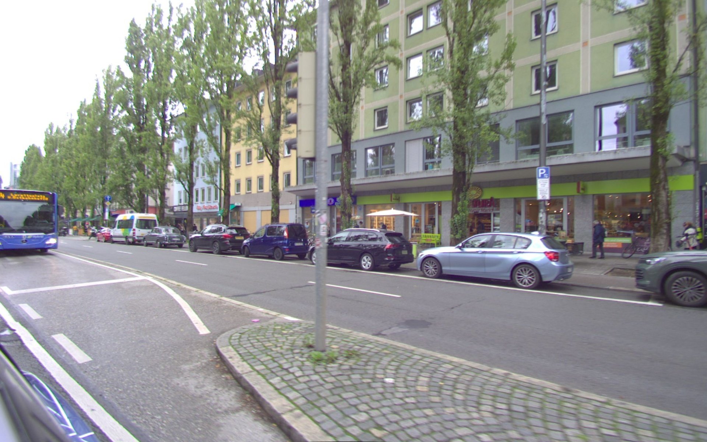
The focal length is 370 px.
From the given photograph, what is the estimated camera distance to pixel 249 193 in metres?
38.9

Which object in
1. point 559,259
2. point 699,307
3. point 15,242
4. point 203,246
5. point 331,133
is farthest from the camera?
point 203,246

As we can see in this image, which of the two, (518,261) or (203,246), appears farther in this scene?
(203,246)

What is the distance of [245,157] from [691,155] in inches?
1389

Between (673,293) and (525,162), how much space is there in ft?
37.8

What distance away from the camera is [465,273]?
10333 millimetres

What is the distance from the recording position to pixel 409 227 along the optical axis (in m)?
24.9

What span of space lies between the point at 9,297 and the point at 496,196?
20.3m

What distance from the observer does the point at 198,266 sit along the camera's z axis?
13988 millimetres

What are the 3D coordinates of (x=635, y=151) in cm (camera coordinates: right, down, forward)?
(1173, -270, 1498)

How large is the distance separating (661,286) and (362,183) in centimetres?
1883

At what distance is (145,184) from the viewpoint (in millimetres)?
38928

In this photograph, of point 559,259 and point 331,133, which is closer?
point 331,133

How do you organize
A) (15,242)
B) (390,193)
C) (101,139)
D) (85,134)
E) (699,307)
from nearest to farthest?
(699,307) < (15,242) < (390,193) < (101,139) < (85,134)

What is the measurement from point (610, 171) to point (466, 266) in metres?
11.7

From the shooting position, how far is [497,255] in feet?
32.1

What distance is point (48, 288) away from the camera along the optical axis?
28.6 ft

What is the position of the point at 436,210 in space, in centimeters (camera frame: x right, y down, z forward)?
(562, -56, 2333)

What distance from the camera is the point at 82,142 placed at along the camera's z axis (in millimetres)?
62417

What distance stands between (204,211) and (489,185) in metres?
35.8

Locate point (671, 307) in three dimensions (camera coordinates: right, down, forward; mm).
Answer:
(6286, 1646, 7146)

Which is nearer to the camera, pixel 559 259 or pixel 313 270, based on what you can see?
pixel 559 259

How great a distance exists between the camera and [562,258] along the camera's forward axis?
9051mm
